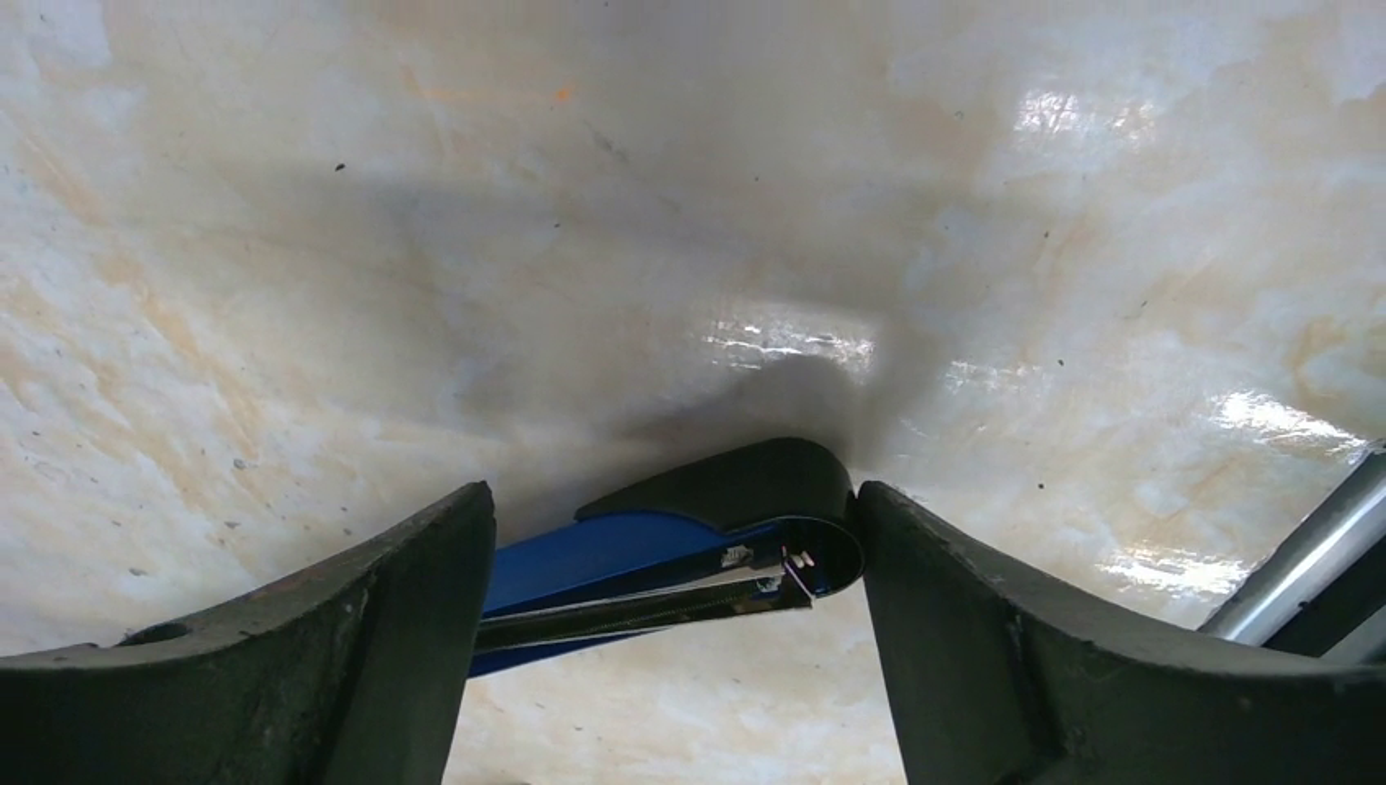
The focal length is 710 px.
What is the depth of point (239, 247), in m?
0.141
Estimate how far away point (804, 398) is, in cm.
14.4
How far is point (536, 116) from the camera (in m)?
0.116
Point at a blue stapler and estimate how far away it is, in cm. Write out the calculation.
Location: (724, 540)
Opposite edges: (641, 483), (670, 624)
Size in pixels = √((670 - 641)² + (624 - 483)²) = 144 px
Real size ≈ 3.1 cm
Depth = focal length × real size / size in pixels = 710 × 3.1 / 144 = 15.3 cm
